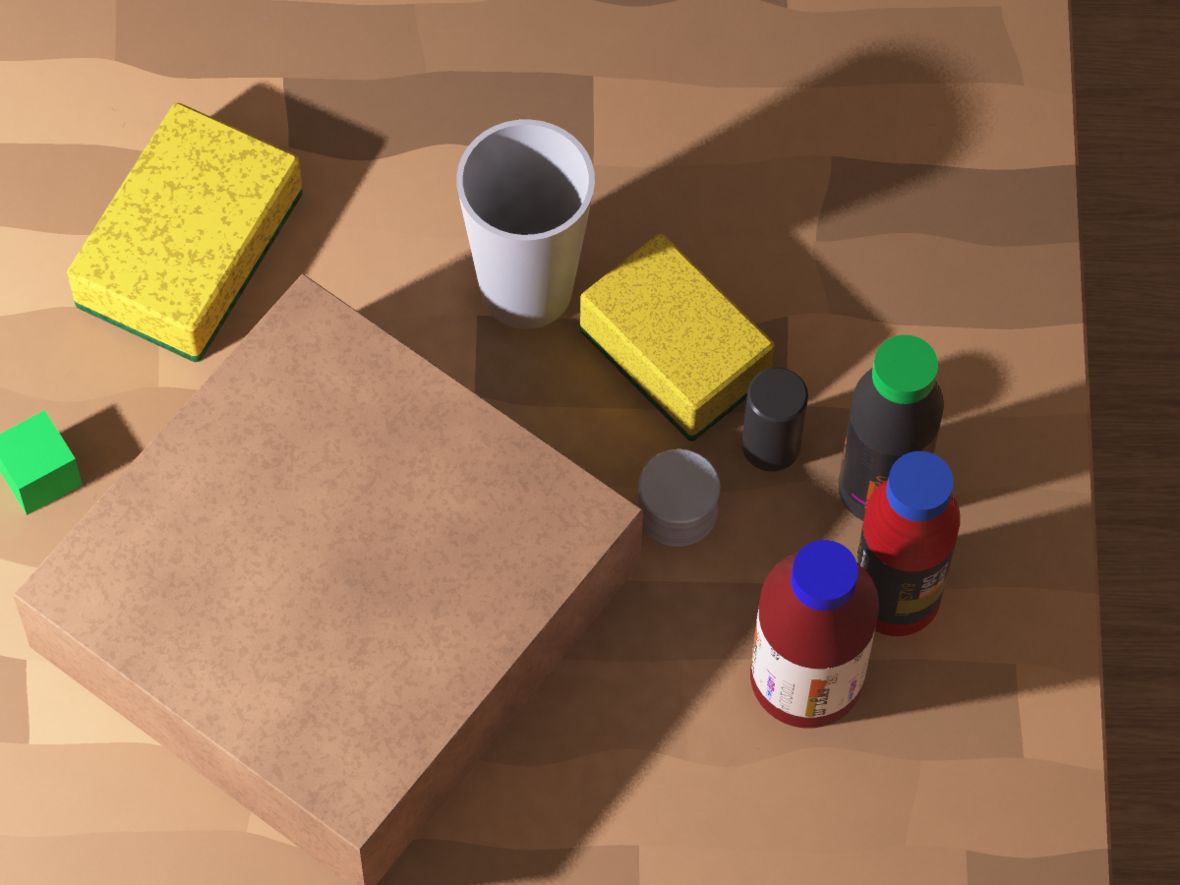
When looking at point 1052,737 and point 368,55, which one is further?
point 368,55

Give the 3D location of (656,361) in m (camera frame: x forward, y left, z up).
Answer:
(1.854, -0.033, 0.040)

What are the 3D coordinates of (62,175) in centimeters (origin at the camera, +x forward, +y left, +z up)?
(194.1, 27.5, 13.9)

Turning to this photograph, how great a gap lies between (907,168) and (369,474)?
0.351 meters

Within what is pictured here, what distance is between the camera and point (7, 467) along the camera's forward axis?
1834 mm

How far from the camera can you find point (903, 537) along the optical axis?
1.741 m

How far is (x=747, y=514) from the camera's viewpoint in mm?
1863

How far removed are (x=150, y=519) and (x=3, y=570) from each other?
10.4 cm

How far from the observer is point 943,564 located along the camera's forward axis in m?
1.771

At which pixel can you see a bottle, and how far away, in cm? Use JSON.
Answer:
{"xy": [890, 417], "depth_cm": 176.2}

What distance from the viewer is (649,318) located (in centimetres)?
186.5

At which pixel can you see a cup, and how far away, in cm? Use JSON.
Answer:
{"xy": [525, 200], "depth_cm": 188.2}

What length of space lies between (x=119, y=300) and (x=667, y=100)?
0.312 metres

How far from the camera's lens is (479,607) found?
1766mm

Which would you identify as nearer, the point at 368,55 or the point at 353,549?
the point at 353,549

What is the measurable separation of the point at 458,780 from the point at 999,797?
0.859 feet

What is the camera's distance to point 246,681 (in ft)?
5.737

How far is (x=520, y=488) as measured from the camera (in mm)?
1793
